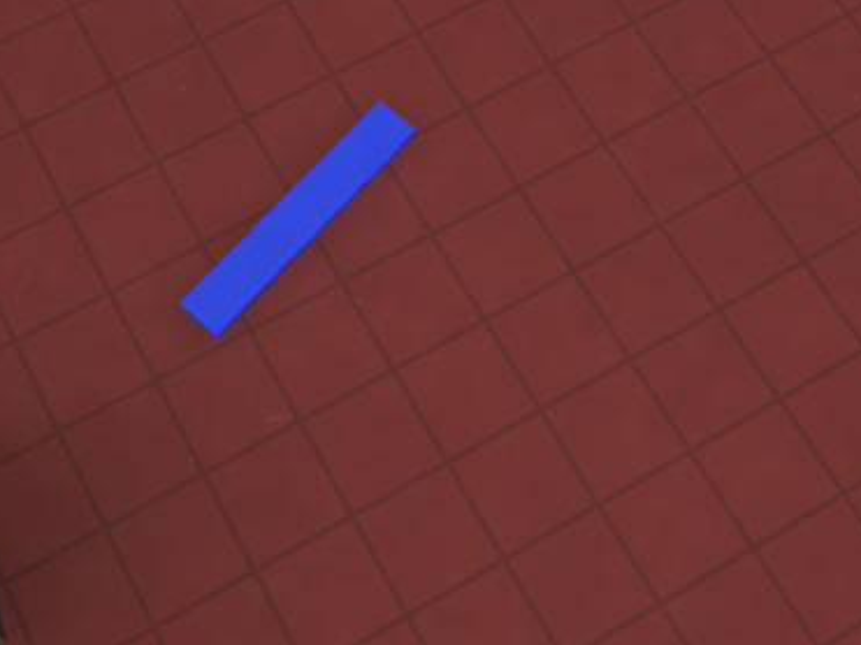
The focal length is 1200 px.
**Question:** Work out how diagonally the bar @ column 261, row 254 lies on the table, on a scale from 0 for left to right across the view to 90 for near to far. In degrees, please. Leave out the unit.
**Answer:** 49

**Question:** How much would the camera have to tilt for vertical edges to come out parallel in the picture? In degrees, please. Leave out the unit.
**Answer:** 73

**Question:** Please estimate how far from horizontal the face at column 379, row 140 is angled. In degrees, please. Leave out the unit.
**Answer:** 0

